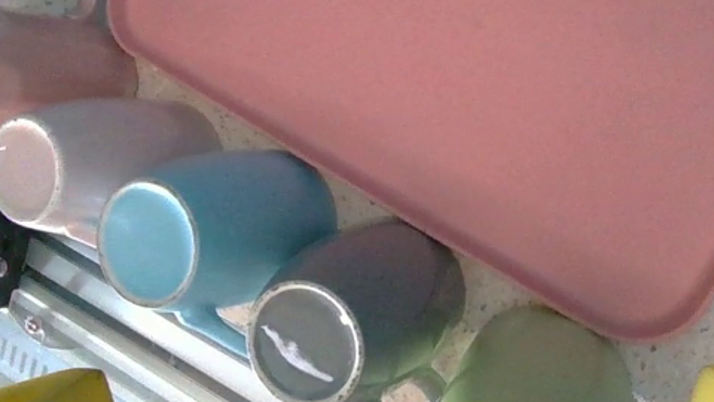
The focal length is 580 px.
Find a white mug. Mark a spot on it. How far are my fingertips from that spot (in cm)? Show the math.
Where the fingertips would meet: pixel (399, 396), depth ≈ 9.3 cm
White mug: pixel (58, 160), depth ≈ 26.8 cm
Ahead = object depth - fingertip depth = 26.8 - 9.3 = 17.5 cm
Right of the fingertips ≈ -15.5 cm
Down from the fingertips ≈ -4.4 cm
Total distance = √(ahead² + right² + down²) = √(17.5² + (-15.5)² + (-4.4)²) = 23.8 cm
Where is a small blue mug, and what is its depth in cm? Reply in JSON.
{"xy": [195, 237], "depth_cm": 24.1}
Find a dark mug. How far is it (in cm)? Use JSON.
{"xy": [350, 323], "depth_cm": 21.8}
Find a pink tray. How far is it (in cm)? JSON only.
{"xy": [564, 36], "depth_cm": 28.0}
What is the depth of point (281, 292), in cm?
22.8
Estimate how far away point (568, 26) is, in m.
0.279
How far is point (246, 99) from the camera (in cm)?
34.6
